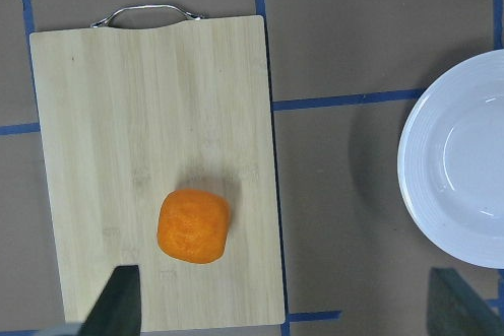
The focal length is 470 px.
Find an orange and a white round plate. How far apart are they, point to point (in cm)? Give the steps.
Orange: pixel (194, 227), depth ≈ 41.3 cm
White round plate: pixel (483, 158), depth ≈ 43.7 cm
Difference across the image ≈ 27.3 cm
Depth difference = 43.7 − 41.3 = 2.4 cm
Total distance = √(difference across the image² + depth difference²) = √(27.3² + 2.4²) = 27.4 cm
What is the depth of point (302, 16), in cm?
43.8
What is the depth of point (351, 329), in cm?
49.3
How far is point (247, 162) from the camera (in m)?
0.441
